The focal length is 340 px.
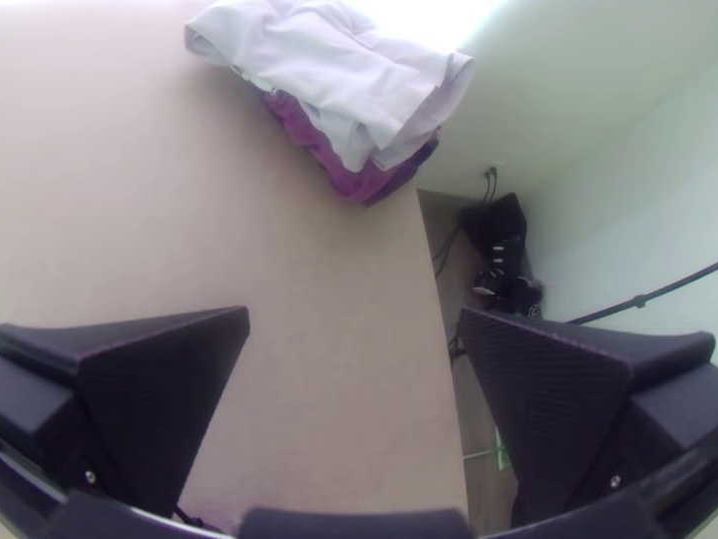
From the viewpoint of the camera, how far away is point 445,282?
150.1 cm

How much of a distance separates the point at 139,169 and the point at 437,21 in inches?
29.43

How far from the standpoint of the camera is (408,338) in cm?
32.3

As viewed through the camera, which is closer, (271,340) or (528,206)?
(271,340)

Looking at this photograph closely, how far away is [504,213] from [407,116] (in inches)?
59.40

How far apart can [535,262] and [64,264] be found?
71.36 inches

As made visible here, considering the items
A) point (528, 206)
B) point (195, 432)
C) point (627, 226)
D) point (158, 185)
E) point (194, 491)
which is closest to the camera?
point (195, 432)

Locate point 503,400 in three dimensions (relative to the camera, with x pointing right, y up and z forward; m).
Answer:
(0.038, -0.036, 0.081)

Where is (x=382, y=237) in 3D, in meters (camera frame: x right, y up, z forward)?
(0.024, 0.033, 0.348)

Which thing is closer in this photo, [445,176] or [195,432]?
[195,432]

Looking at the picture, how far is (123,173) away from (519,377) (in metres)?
0.325

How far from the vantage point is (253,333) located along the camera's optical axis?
10.39 inches

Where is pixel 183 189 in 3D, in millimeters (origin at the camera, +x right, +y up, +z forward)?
(-157, 68, 272)

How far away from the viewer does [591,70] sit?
76.9cm

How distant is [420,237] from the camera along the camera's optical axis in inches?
14.57

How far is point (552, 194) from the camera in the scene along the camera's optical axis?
1463 mm

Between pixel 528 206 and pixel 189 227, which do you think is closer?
pixel 189 227

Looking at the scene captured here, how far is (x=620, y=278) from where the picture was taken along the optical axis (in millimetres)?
1154

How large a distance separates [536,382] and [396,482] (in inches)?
10.41

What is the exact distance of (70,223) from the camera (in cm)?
21.4

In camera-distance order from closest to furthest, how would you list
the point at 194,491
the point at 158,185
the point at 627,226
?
the point at 194,491 → the point at 158,185 → the point at 627,226

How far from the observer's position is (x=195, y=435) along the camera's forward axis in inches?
2.91
